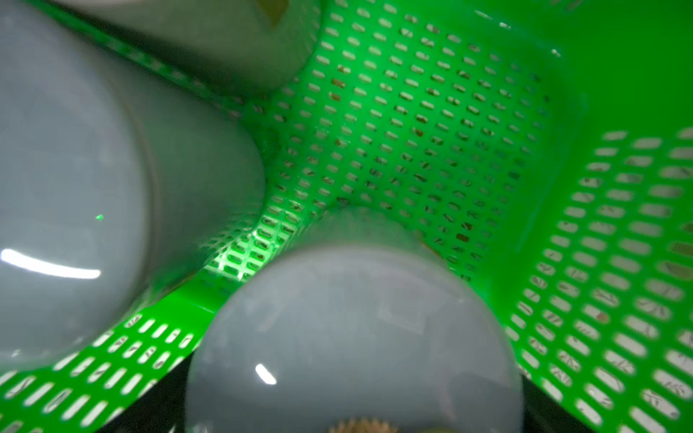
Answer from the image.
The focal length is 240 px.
> Along the direction of approach, how far does the basket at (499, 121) lie ahead of the tips? Use inches.
3.0 inches
> Looking at the image, how far left or right of the fingertips is the basket? Use inches.
3.3 inches right
